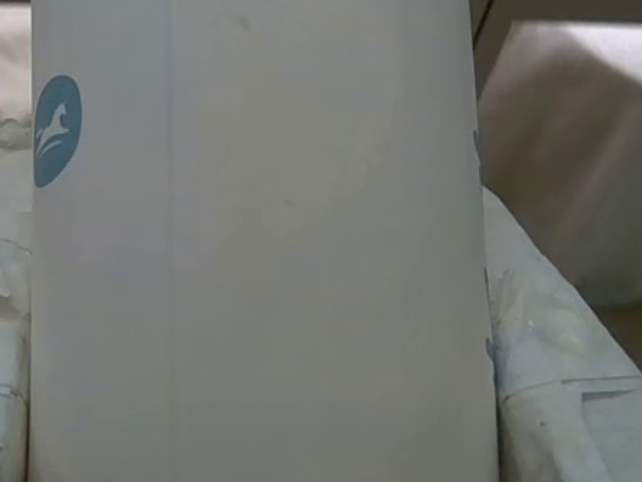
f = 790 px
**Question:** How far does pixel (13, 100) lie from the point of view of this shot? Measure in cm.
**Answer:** 61

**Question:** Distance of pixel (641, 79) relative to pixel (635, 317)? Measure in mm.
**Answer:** 266

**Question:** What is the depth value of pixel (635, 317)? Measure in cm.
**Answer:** 83

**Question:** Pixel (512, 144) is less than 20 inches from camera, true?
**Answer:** nope

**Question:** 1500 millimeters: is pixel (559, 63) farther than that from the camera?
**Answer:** nope

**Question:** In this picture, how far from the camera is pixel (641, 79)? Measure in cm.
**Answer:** 66

